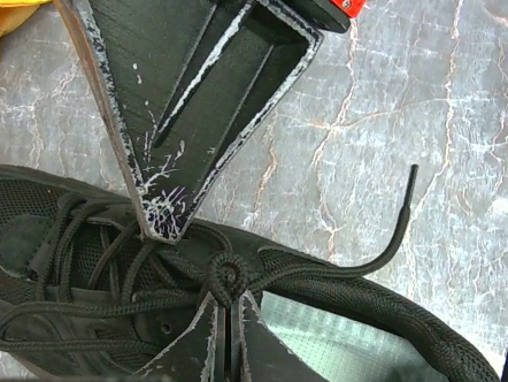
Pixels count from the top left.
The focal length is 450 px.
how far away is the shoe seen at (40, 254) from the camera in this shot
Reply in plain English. I'd say 19.1 centimetres.
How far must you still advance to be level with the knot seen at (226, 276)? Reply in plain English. 0.8 centimetres ahead.
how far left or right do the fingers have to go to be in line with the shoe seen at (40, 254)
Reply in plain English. 8.1 centimetres left, approximately.
